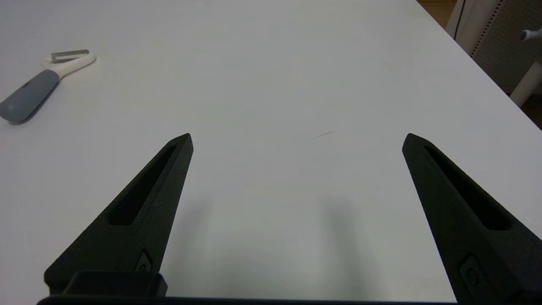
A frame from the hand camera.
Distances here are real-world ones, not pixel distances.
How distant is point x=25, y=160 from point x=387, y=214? approx. 0.300 metres
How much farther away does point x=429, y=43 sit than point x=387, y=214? approx. 0.161 metres
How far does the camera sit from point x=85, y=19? approx. 0.412 metres
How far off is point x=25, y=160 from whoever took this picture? approx. 0.232 metres
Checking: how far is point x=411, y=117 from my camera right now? approx. 0.267 metres
